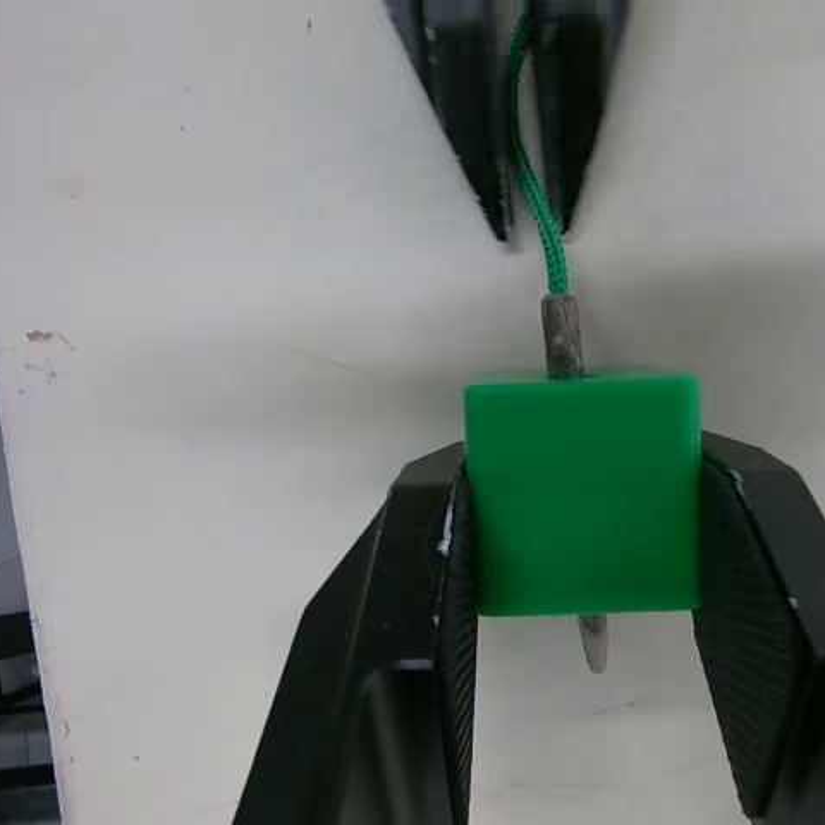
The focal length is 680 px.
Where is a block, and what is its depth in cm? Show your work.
Pixel: (585, 468)
Endpoints: (581, 379), (588, 611)
Size in the image = sqrt((588 - 581)**2 + (611 - 379)**2) = 232 px
Real size ~ 2.8 cm
Depth = focal length * real size / size in the image = 680 * 2.8 / 232 = 8.2 cm
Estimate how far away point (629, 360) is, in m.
0.10
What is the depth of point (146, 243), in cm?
10.9
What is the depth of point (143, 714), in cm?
11.1
